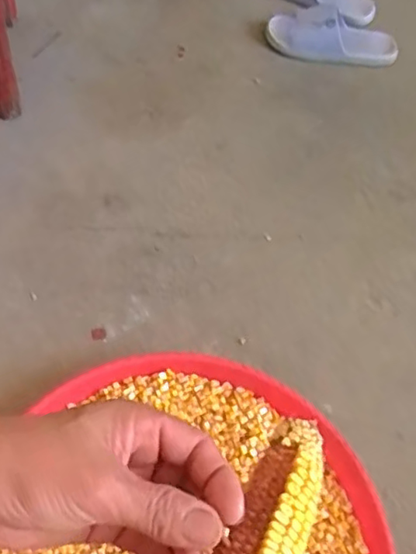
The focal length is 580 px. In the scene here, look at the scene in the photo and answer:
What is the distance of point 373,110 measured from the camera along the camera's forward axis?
1.07 m

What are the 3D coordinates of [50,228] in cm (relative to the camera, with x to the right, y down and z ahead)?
(-23.9, -7.3, 87.1)

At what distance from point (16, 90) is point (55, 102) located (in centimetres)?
7.0

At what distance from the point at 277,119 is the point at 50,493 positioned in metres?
0.87

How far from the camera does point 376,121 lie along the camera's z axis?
1048 mm

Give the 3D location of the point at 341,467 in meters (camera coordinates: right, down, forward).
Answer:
(0.156, 0.223, 0.690)

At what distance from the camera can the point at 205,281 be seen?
33.54 inches

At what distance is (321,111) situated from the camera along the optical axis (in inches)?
41.26

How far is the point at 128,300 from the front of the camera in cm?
82.8

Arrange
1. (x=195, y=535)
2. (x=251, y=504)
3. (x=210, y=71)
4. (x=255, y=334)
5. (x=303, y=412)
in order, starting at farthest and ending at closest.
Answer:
(x=210, y=71) → (x=255, y=334) → (x=303, y=412) → (x=251, y=504) → (x=195, y=535)

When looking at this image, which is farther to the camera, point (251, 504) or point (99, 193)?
point (99, 193)

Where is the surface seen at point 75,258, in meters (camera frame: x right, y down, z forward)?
(-0.196, -0.027, 0.852)

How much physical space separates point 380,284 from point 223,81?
46.5 centimetres

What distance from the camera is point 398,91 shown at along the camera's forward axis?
3.663ft

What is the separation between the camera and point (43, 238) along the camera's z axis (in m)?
0.86

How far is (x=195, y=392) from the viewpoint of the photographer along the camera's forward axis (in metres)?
0.73

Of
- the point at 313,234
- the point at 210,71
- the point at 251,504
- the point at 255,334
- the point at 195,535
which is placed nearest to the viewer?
the point at 195,535

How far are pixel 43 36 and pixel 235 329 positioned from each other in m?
0.71

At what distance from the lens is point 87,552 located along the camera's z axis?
0.62m

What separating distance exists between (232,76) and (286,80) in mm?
102

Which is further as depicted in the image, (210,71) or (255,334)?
(210,71)

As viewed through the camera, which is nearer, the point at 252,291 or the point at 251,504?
the point at 251,504

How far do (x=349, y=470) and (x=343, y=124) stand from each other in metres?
0.61
